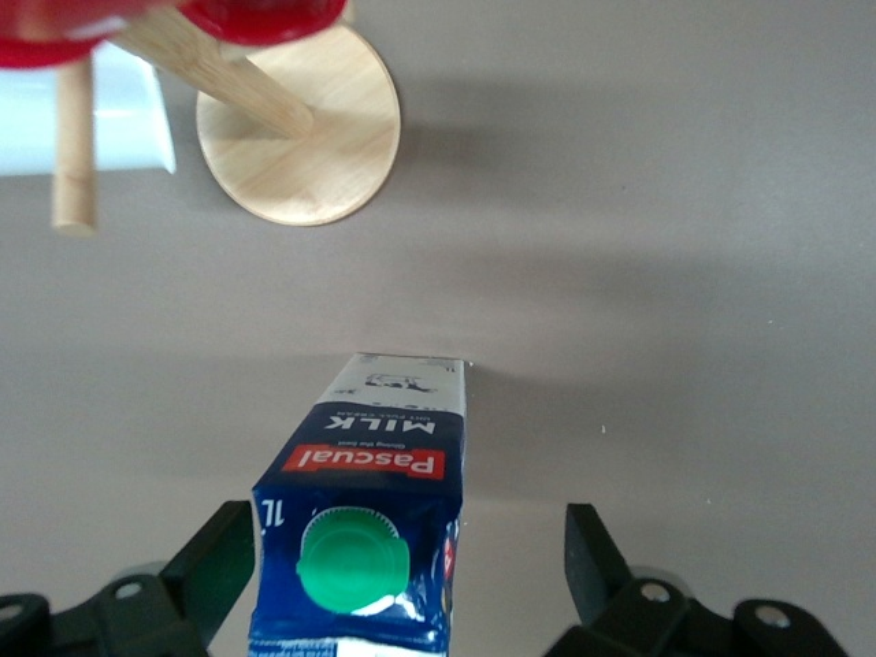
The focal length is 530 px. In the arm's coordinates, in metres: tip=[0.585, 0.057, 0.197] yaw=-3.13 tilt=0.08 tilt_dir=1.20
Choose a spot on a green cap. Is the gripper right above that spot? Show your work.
Green cap: pixel (353, 564)
Going straight down, the gripper lands at: (411, 522)
Error right in the image ≈ -0.018 m
Error up in the image ≈ -0.010 m
Image right, in the arm's axes = (cos(yaw), sin(yaw)) = (cos(-3.13), sin(-3.13)) = (-1.000, -0.012)
Image up, in the arm's axes = (-sin(yaw), cos(yaw)) = (0.012, -1.000)
Move = error right × image right + error up × image up = -0.018 × (-1.000, -0.012) + (-0.010) × (0.012, -1.000) = (0.018, 0.010) m
New position = tip + move = (0.585, 0.057) + (0.018, 0.010) = (0.603, 0.067) m
Length of the move = √(0.018² + 0.010²) = 0.021 m
Lined up (within 0.02 m)? 0.021 ≥ 0.02, so no
